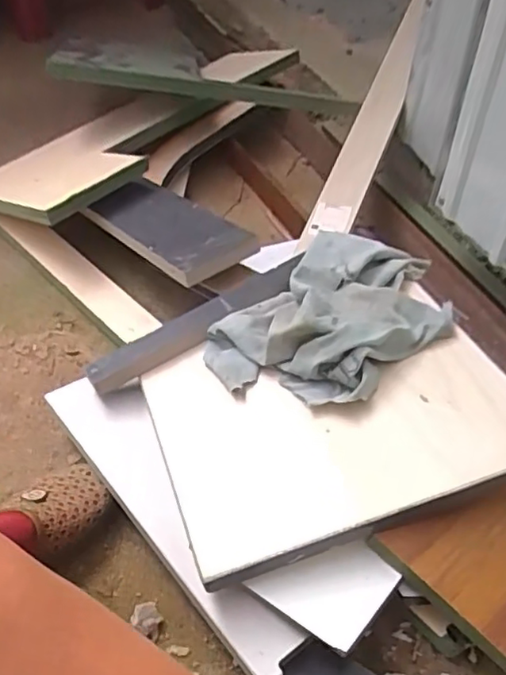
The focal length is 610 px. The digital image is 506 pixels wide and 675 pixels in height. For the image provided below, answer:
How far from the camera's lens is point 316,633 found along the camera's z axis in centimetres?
39.6

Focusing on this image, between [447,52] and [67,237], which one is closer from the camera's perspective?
[67,237]

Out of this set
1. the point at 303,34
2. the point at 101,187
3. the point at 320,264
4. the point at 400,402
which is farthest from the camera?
the point at 303,34

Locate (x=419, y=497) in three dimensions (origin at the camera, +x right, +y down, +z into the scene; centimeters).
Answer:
(11.9, 11.7, 43.1)

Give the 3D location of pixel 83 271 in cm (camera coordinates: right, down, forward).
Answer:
(-22.2, -7.7, 82.4)

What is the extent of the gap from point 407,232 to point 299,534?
1.861ft

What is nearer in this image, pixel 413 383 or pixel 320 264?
pixel 413 383

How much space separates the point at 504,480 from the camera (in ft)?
1.465

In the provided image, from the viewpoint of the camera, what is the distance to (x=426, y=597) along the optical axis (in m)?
0.436

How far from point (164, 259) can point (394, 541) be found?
398 millimetres

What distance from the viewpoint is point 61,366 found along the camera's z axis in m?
0.707

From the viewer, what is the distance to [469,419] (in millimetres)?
489

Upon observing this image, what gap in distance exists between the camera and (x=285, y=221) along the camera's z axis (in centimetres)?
93.9

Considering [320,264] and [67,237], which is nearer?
[320,264]

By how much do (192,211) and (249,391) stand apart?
0.965 ft

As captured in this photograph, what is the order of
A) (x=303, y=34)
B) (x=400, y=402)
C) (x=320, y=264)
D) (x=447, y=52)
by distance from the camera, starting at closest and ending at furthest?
(x=400, y=402)
(x=320, y=264)
(x=447, y=52)
(x=303, y=34)

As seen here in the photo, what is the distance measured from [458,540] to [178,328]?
332 mm

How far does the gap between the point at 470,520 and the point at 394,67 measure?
73.5 cm

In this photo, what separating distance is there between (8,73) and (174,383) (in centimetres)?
102.0

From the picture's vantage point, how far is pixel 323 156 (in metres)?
1.068

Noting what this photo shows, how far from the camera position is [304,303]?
0.565 m

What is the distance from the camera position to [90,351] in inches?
28.45

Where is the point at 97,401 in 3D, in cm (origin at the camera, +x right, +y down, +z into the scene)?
(-15.4, 6.7, 59.9)
